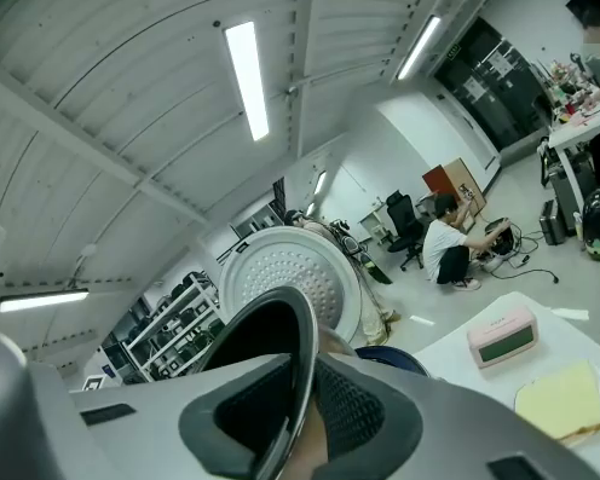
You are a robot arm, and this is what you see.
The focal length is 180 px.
pixel x=399, y=146 distance from viewpoint ... 2.7 m
pixel x=144, y=242 distance from viewpoint ... 2.4 m
pixel x=356, y=120 distance from viewpoint ... 3.0 m
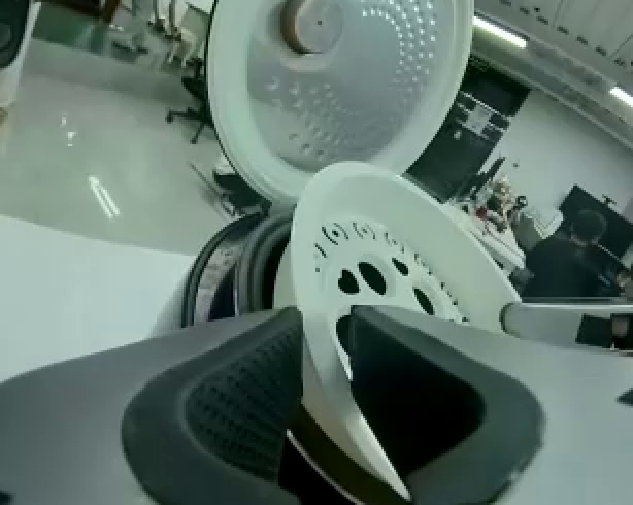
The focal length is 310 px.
pixel x=596, y=163 distance from viewpoint ... 3.4 m
pixel x=456, y=289 distance from viewpoint ... 0.2 m
pixel x=549, y=287 distance from viewpoint ... 1.6 m
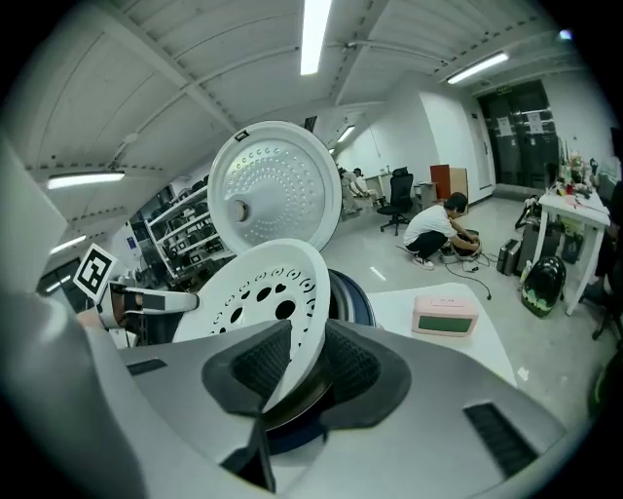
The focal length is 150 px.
pixel x=187, y=206 distance from viewpoint ... 2.5 m
pixel x=207, y=238 distance from viewpoint ... 2.5 m
